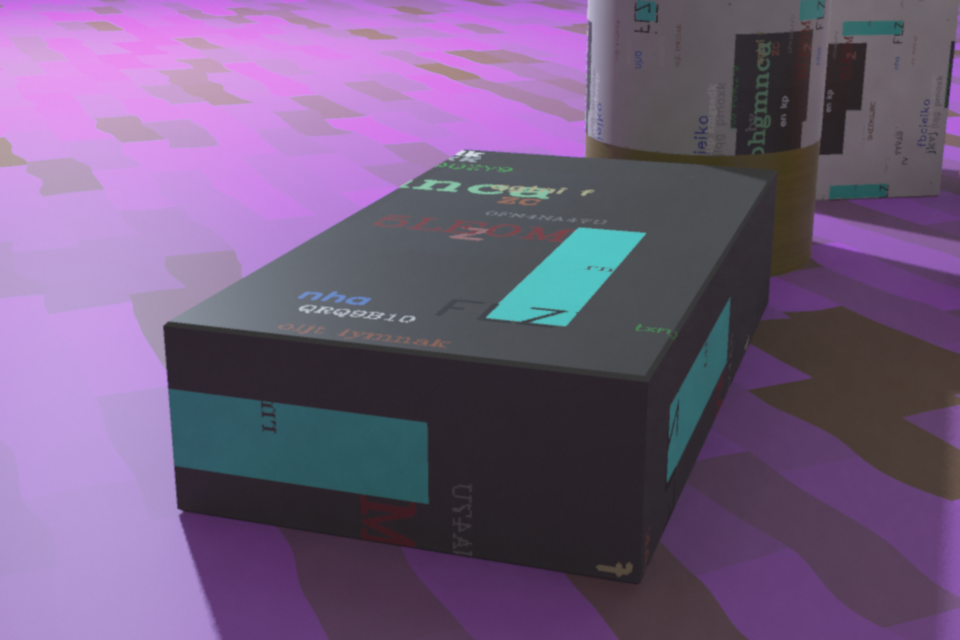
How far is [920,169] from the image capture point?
0.534 metres

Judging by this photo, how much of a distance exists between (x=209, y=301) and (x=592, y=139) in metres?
0.196

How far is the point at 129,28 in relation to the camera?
1064 millimetres

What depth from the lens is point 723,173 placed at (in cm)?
39.2

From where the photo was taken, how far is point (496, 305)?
27.8 cm

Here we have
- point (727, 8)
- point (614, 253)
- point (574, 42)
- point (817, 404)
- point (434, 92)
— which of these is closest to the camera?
point (614, 253)

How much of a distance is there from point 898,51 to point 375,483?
0.335m

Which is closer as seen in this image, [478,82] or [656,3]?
[656,3]

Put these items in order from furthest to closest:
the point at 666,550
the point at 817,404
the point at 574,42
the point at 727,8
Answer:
the point at 574,42 > the point at 727,8 > the point at 817,404 > the point at 666,550

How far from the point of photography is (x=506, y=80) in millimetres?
817

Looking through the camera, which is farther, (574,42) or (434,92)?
(574,42)

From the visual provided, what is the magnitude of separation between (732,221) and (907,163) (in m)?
0.220

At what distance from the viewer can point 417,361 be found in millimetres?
253

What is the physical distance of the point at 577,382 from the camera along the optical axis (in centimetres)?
24.4

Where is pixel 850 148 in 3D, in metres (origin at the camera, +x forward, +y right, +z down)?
(0.527, 0.141, -0.065)

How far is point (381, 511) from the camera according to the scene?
0.870ft

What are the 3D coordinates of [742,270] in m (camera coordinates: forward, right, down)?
(0.345, 0.065, -0.012)

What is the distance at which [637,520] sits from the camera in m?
0.248

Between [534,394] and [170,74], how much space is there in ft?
2.122

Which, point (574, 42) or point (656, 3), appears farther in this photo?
point (574, 42)

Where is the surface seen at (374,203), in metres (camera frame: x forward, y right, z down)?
(0.359, -0.027, -0.030)

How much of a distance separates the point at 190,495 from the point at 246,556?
0.023 meters
